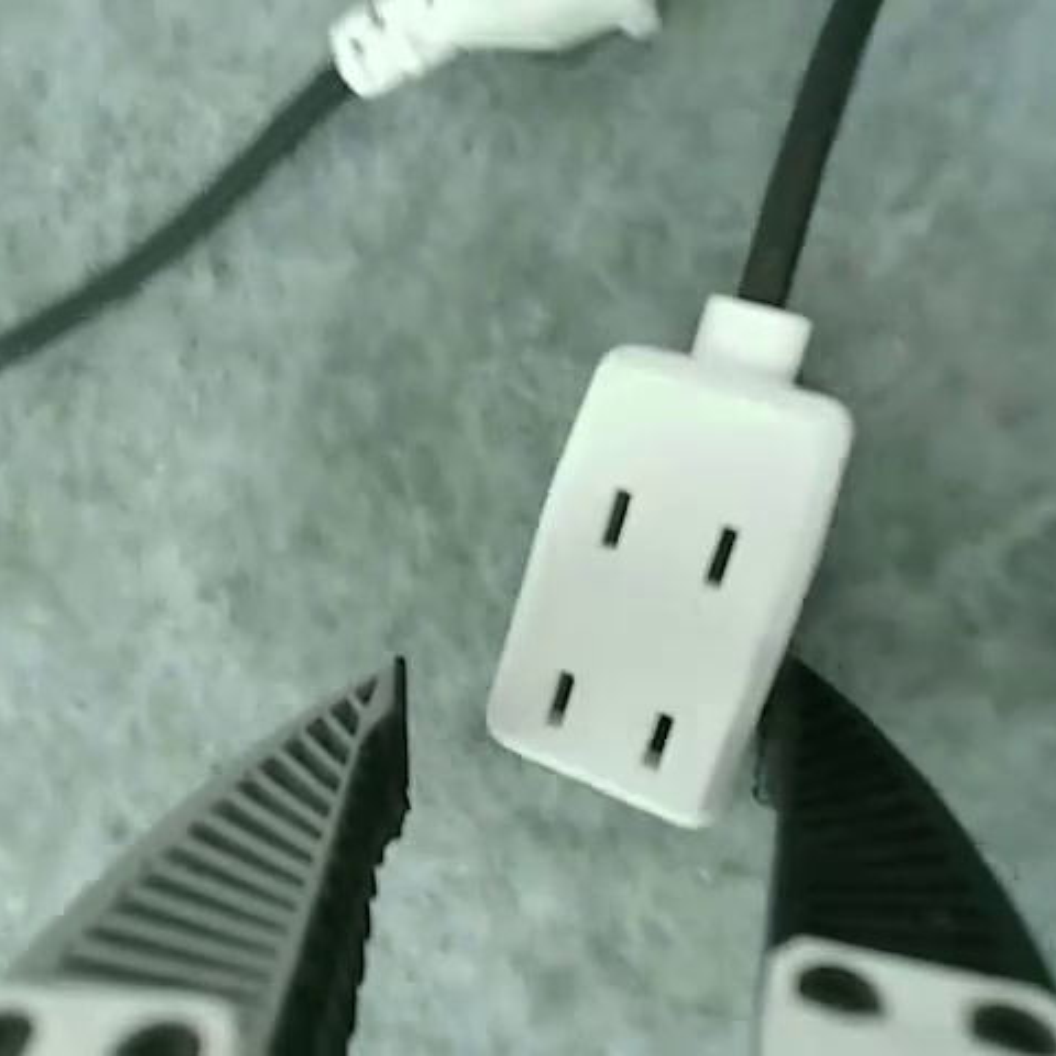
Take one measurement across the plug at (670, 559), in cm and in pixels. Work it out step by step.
Actual size ≈ 5.2 cm
Endpoints: (590, 783), (762, 307)
Size in pixels = sqrt((762 - 590)^2 + (783 - 307)^2) = 506 px
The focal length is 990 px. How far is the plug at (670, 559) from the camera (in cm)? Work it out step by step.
Depth = focal length * actual size / size in pixels = 990 * 5.2 / 506 = 10.2 cm
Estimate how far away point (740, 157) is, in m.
0.117
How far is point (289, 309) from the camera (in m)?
0.142
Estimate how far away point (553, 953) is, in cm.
13.8
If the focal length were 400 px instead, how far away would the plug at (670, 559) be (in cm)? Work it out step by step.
Depth = focal length * actual size / size in pixels = 400 * 5.2 / 506 = 4.1 cm
